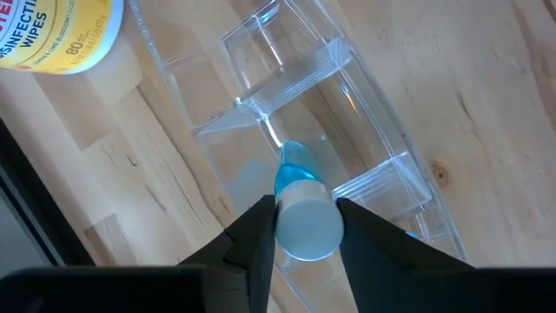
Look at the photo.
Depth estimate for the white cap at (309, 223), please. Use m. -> About 0.091 metres.
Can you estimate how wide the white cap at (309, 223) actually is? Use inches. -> I'd say 0.8 inches.
